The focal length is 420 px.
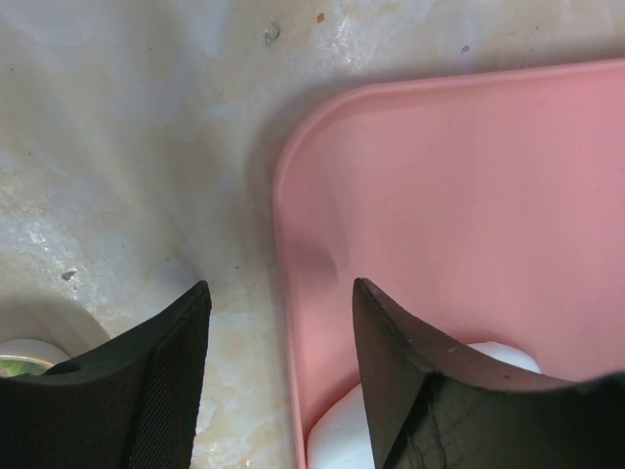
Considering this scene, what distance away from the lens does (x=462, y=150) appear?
0.515ft

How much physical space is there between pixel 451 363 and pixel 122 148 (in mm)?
107

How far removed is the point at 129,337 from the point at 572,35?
173mm

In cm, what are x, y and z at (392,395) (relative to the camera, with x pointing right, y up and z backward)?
(1.7, -3.5, -9.2)

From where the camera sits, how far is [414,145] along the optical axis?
150 millimetres

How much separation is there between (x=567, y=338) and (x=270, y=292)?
0.16 meters

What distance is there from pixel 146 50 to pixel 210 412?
142 mm

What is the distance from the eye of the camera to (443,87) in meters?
0.14

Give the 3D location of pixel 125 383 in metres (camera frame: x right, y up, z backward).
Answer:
(-0.030, -0.024, -0.066)

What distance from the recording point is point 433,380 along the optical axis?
69 mm

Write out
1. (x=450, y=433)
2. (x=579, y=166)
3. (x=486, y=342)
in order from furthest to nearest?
1. (x=486, y=342)
2. (x=579, y=166)
3. (x=450, y=433)

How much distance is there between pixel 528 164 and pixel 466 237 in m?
0.04

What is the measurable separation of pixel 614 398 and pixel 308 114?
0.12 metres

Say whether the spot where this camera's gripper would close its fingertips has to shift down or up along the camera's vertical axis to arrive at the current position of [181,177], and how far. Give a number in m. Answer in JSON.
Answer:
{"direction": "up", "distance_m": 0.038}

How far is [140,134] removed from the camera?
12.4 centimetres

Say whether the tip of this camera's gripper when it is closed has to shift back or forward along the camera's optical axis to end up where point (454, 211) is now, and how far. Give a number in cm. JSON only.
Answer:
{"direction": "forward", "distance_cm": 1.8}

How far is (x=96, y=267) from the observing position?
0.448 feet

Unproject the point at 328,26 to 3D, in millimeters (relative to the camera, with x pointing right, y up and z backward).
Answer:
(5, 63, -128)

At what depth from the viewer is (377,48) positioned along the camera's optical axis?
135 millimetres

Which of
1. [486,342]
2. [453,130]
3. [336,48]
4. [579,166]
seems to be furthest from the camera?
[486,342]

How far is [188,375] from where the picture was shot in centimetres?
10.6

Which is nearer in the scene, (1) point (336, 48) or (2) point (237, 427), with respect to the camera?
(1) point (336, 48)

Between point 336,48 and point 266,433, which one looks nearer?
point 336,48

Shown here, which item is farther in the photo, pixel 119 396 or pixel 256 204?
pixel 256 204

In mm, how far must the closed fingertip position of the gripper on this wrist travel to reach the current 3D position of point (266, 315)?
21

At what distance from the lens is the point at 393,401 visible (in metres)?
0.09

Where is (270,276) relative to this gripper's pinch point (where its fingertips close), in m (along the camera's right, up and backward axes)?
(-0.006, 0.004, -0.009)
